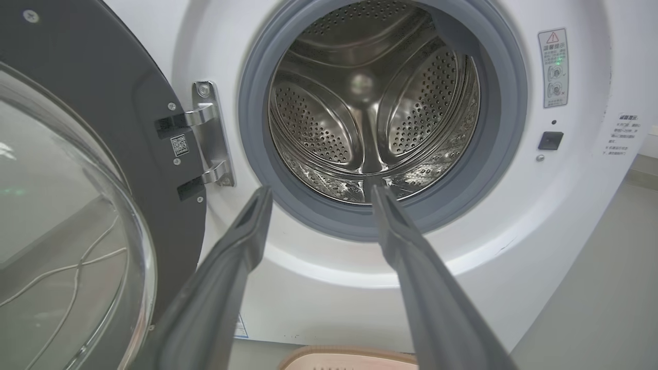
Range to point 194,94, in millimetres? 307 mm
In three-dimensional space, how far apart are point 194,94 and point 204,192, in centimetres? 12.0 cm
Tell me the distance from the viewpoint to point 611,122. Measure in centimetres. 26.1 cm
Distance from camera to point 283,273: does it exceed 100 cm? No
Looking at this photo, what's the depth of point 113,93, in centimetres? 20.9 cm
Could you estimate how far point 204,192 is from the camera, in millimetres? 317 mm
